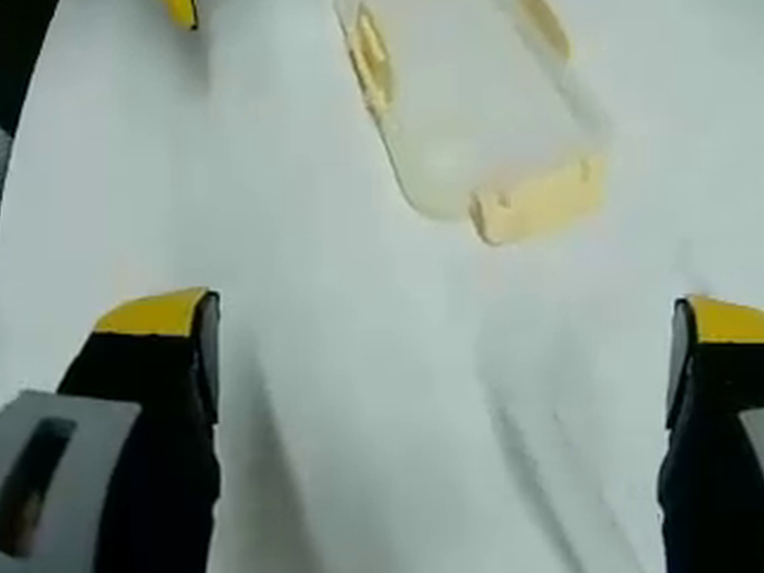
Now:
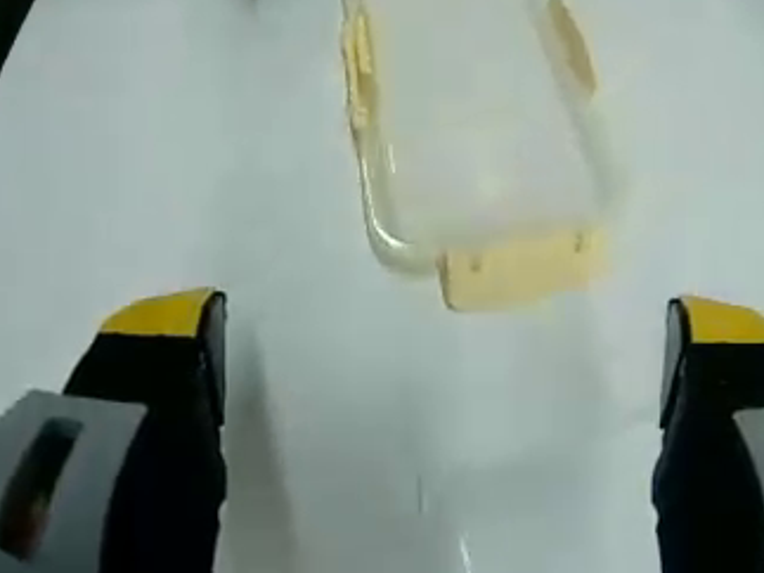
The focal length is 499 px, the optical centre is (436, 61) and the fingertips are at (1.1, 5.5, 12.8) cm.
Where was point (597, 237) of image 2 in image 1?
[597, 168]
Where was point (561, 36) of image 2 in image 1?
[534, 17]
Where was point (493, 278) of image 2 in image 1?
[519, 211]
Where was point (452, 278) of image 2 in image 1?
[486, 215]
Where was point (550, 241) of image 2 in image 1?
[563, 172]
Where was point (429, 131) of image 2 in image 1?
[437, 103]
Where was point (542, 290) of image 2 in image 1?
[561, 216]
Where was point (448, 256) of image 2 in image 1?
[479, 198]
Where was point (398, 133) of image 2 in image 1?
[411, 109]
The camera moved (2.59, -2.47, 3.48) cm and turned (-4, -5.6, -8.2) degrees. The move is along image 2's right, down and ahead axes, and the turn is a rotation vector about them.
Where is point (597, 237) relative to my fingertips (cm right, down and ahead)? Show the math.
In image 1: (597, 168)
Lens distortion: too large to triangulate
Estimated depth ≈ 18.6 cm
Right of the camera ≈ 6.5 cm
Down from the camera ≈ 7.2 cm
Offset = (right, down, depth) - fingertips = (6.5, 7.2, 18.6) - (1.1, 5.5, 12.8) = (5.4, 1.7, 5.8) cm
If I closed now, would that point be between the fingertips? no
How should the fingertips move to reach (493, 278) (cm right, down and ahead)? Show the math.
In image 1: (519, 211)
Lens distortion: too large to triangulate
Estimated depth ≈ 16.8 cm
Right of the camera ≈ 2.1 cm
Down from the camera ≈ 7.8 cm
Offset = (right, down, depth) - fingertips = (2.1, 7.8, 16.8) - (1.1, 5.5, 12.8) = (1.0, 2.3, 4.0) cm
If I closed now, would that point be between the fingertips? no
